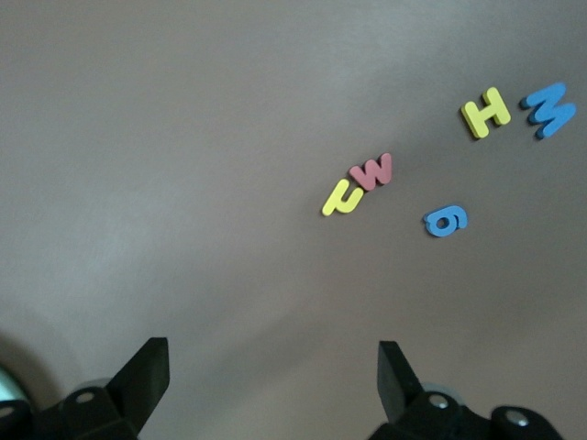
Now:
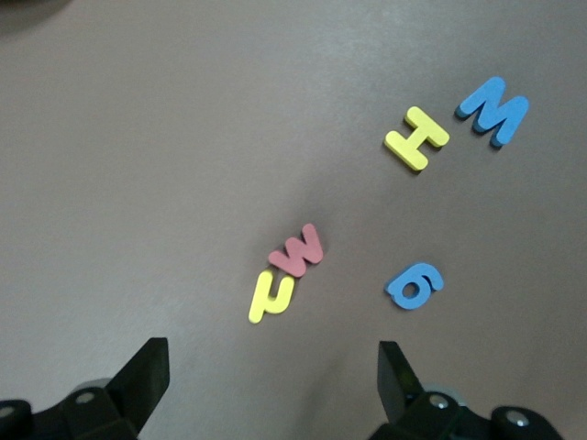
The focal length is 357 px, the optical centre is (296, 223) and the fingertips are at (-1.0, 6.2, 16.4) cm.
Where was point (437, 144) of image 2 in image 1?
[500, 122]
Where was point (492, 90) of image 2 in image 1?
[554, 92]
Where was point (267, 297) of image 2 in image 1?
[340, 199]
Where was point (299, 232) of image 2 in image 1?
[377, 158]
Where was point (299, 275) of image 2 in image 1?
[368, 189]
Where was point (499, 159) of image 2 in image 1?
[537, 147]
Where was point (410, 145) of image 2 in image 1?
[480, 116]
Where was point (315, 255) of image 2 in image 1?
[384, 178]
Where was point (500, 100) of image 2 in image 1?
[557, 102]
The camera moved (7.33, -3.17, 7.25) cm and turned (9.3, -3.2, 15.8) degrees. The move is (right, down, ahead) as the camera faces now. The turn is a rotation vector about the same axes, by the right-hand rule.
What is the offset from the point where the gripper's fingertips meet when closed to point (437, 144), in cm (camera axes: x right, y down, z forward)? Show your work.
In image 1: (500, 122)
Lens distortion: small
With the camera's turn undone = (500, 122) rotated by (-9.3, 3.2, -15.8) degrees = (490, 126)
Shift in x = 490 - 437 = 53 px
Pixels from centre = 490 - 296 = 194 px
Depth = (focal length * move right - pixels from centre * move ahead) / shift = (357 * 7.33 - 194 * 7.25) / 53 = (2616.81 - 1406.5) / 53 = 1210.31 / 53 = 22.8 cm
Right of the camera = (x - centre x) * depth / focal length = (437 - 296) * 22.8 / 357 = 9.0 cm
Down from the camera = (y - centre y) * depth / focal length = (144 - 223) * 22.8 / 357 = -5.0 cm
Offset = (right, down, depth) - fingertips = (9.0, -5.0, 22.8) - (-1.0, 6.2, 16.4) = (10.0, -11.2, 6.4) cm
Between the fingers? no
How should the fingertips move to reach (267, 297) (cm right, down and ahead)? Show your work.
In image 1: (340, 199)
Lens distortion: small
With the camera's turn undone = (340, 199) rotated by (-9.3, 3.2, -15.8) degrees = (360, 242)
Shift in x = 360 - 267 = 93 px
Pixels from centre = 360 - 296 = 64 px
Depth = (focal length * move right - pixels from centre * move ahead) / shift = (357 * 7.33 - 64 * 7.25) / 93 = (2616.81 - 464) / 93 = 2152.81 / 93 = 23.1 cm
Right of the camera = (x - centre x) * depth / focal length = (267 - 296) * 23.1 / 357 = -1.9 cm
Down from the camera = (y - centre y) * depth / focal length = (297 - 223) * 23.1 / 357 = 4.8 cm
Offset = (right, down, depth) - fingertips = (-1.9, 4.8, 23.1) - (-1.0, 6.2, 16.4) = (-0.9, -1.4, 6.7) cm
Between the fingers? no
